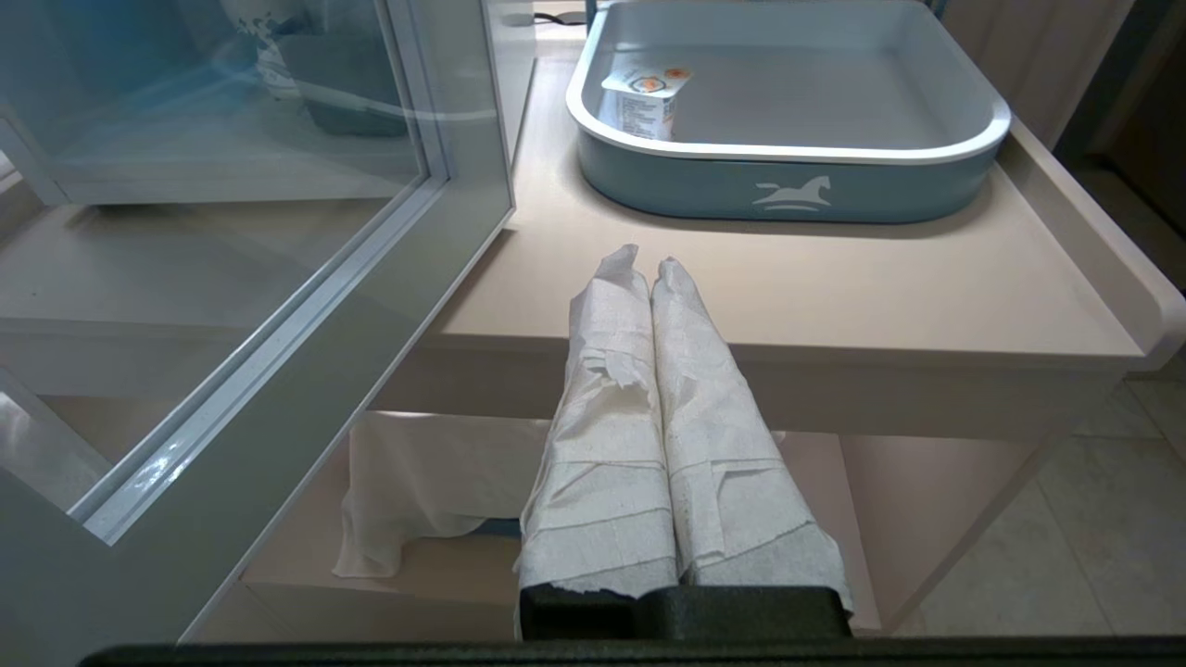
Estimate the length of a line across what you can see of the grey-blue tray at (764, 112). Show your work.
Real size ≈ 34.6 cm
Edges: (569, 112), (1009, 112)
Size in pixels = 1009 - 569 = 440 px
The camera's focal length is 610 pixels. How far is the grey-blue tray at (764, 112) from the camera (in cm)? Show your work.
Depth = focal length · real size / size in pixels = 610 · 34.6 / 440 = 48.0 cm
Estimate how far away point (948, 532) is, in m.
0.58
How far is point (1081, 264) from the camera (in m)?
0.41
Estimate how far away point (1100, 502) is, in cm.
125.5
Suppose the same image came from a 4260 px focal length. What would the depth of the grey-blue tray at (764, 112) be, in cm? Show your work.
Depth = focal length · real size / size in pixels = 4260 · 34.6 / 440 = 335.0 cm
